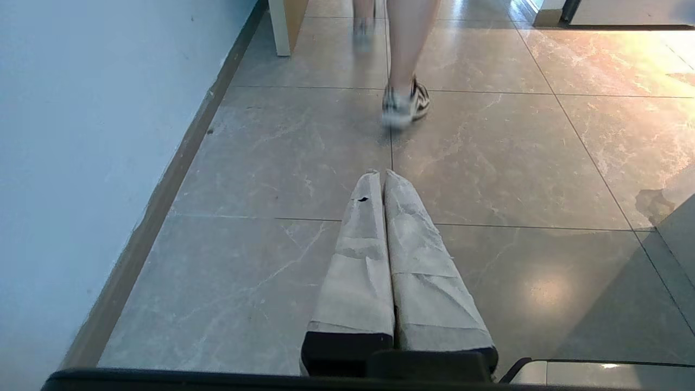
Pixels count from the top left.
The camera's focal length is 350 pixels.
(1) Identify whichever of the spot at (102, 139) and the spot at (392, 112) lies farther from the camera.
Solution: Between the spot at (102, 139) and the spot at (392, 112), the greater distance from the camera belongs to the spot at (392, 112).
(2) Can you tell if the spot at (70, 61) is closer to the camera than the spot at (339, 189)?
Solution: Yes.
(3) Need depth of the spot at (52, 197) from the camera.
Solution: The photo places the spot at (52, 197) at a depth of 23.5 in.
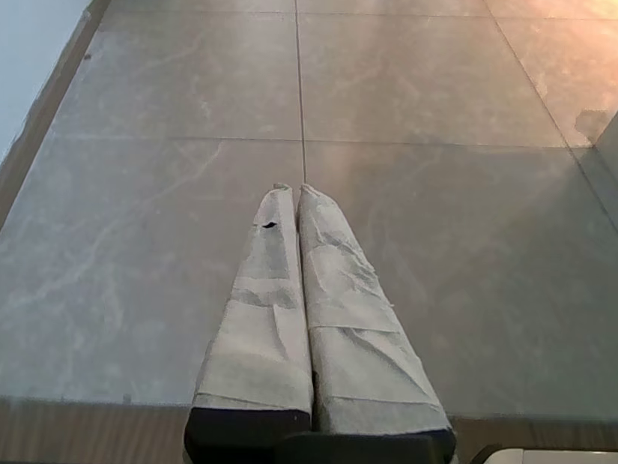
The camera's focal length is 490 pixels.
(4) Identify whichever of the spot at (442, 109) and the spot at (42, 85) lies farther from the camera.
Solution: Between the spot at (442, 109) and the spot at (42, 85), the greater distance from the camera belongs to the spot at (442, 109).
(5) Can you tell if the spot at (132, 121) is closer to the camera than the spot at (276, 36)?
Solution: Yes.
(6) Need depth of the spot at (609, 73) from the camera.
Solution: The photo places the spot at (609, 73) at a depth of 56.5 in.
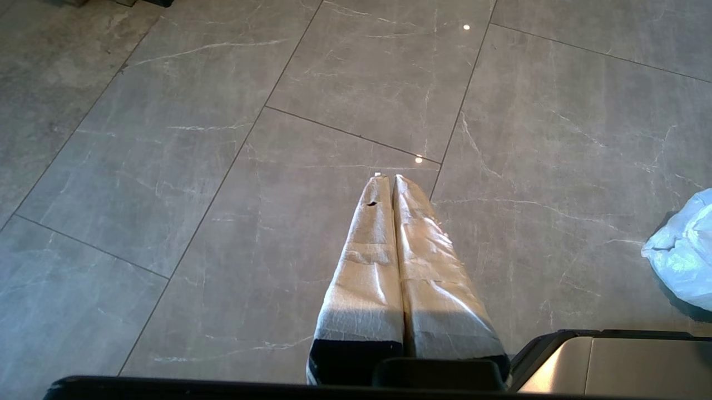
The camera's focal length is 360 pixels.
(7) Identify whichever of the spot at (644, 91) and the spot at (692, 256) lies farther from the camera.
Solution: Between the spot at (644, 91) and the spot at (692, 256), the greater distance from the camera belongs to the spot at (644, 91).
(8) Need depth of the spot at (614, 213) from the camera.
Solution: The photo places the spot at (614, 213) at a depth of 28.0 in.
